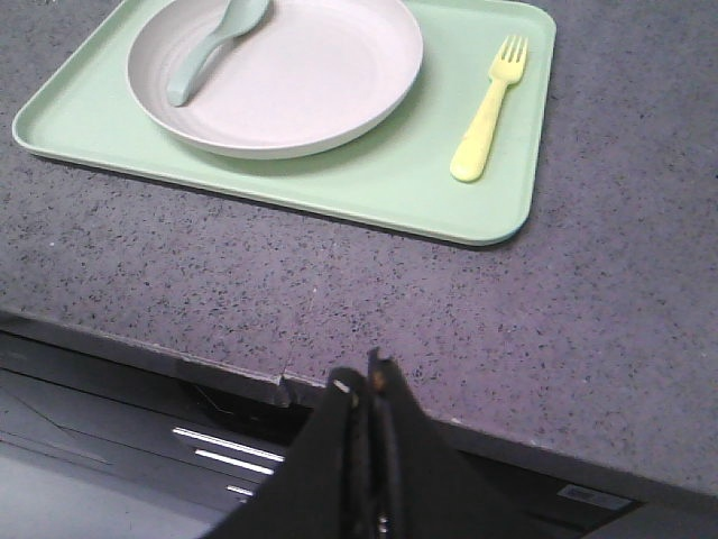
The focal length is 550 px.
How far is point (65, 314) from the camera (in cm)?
32.7
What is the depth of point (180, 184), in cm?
38.7
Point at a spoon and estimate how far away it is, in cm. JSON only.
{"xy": [232, 19], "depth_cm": 47.0}
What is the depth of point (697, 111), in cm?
41.1
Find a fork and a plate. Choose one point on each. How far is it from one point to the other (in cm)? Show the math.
Fork: pixel (509, 62), depth ≈ 44.9 cm
Plate: pixel (300, 87), depth ≈ 43.5 cm
Gap in the image plane ≈ 17.0 cm
Depth gap = 44.9 - 43.5 = 1.4 cm
Straight-line distance = √(gap in the image plane² + depth gap²) = √(17.0² + 1.4²) = 17.1 cm
